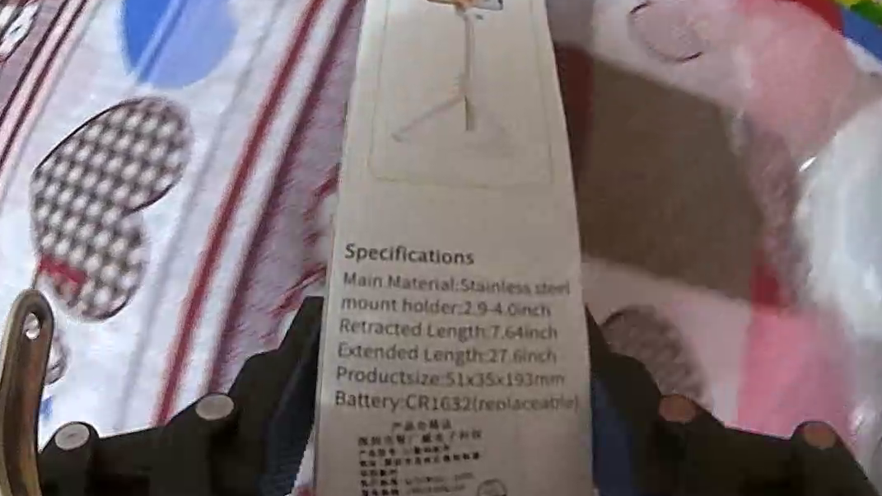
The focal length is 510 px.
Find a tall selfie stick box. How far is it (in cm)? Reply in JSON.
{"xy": [454, 488], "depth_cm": 7.5}
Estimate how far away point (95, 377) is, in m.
0.13
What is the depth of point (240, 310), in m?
0.14
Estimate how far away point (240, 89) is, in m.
0.17
